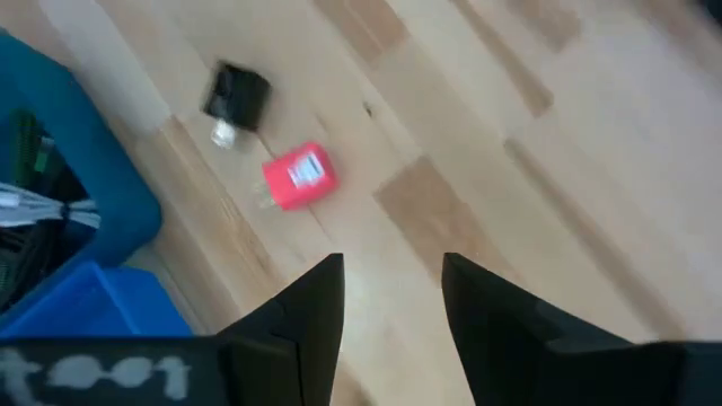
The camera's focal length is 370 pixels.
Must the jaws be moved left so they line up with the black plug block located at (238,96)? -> Yes.
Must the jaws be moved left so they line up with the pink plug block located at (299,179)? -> Yes.
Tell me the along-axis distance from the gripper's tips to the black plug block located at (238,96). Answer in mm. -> Approximately 156 mm.
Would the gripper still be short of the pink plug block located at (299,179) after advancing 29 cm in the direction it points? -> No.
